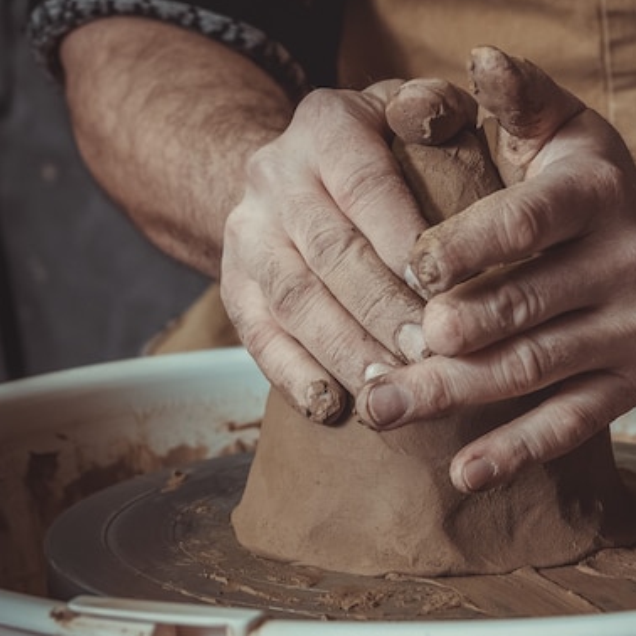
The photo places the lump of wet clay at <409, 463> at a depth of 32.8 inches.
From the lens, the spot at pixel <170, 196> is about 46.5 inches away.
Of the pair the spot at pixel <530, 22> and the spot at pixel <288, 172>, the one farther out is the spot at pixel <530, 22>.
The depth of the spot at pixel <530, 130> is 32.0 inches.
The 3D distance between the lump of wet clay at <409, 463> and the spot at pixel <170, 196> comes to 15.4 inches.
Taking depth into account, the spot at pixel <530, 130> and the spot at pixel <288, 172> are 3.9 inches apart.
